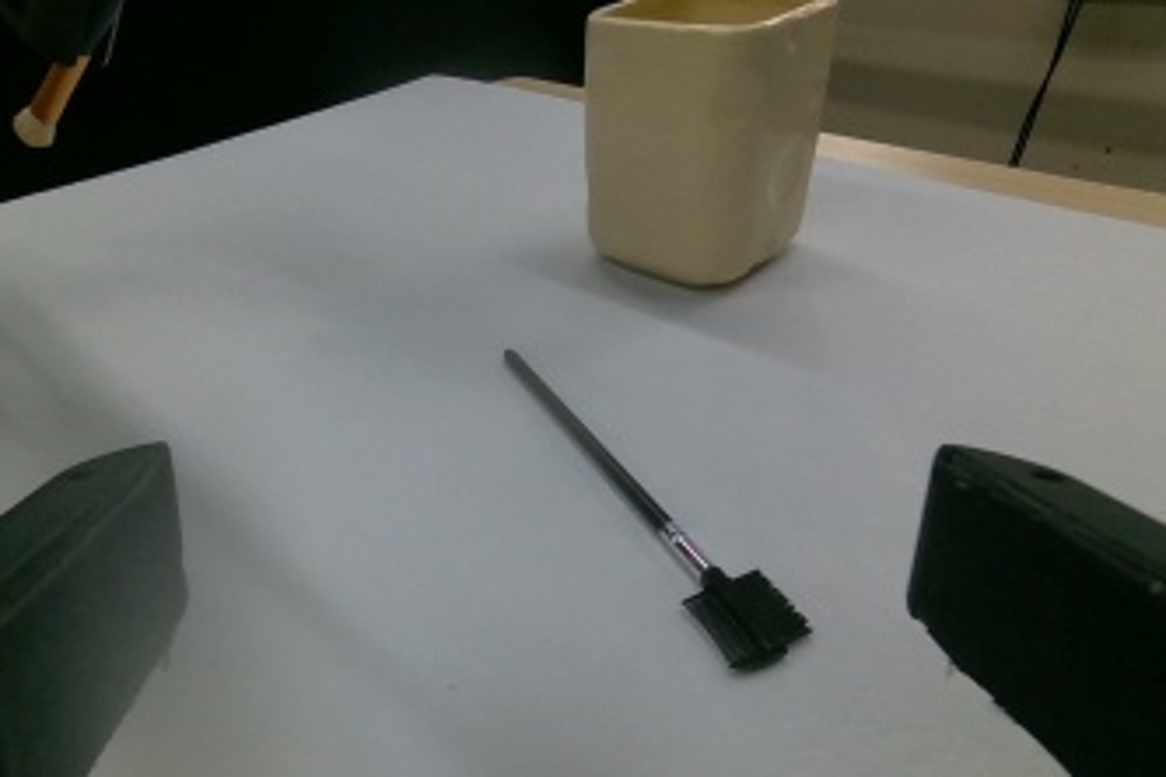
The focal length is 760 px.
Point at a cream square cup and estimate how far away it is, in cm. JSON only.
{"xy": [705, 68], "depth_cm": 28.2}
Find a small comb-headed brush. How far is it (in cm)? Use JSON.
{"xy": [751, 621], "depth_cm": 19.8}
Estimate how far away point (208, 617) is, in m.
0.220
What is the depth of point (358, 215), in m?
0.453
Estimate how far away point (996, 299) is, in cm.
31.7
